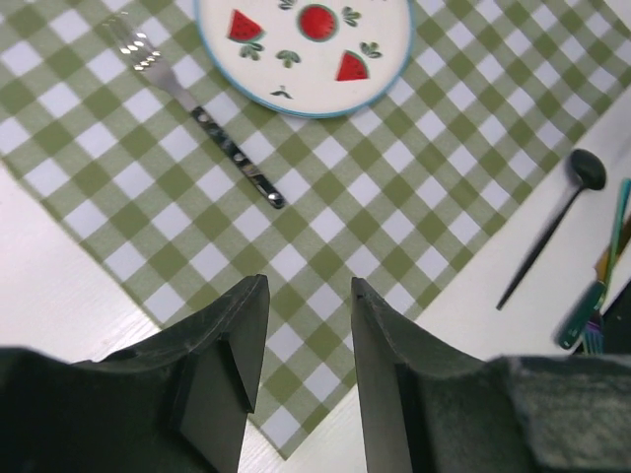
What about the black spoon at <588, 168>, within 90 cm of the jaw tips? Yes
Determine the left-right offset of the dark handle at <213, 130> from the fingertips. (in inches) Best guess: 3.6 in left.
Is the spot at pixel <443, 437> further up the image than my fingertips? No.
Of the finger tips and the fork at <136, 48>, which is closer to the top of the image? The fork at <136, 48> is nearer the top of the image than the finger tips.
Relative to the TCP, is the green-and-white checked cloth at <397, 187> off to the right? Yes
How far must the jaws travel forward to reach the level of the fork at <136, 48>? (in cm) Approx. 26.9 cm.
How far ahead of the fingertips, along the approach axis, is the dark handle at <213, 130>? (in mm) Approximately 206 mm.
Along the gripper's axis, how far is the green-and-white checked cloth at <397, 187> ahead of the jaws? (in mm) The green-and-white checked cloth at <397, 187> is 193 mm ahead.
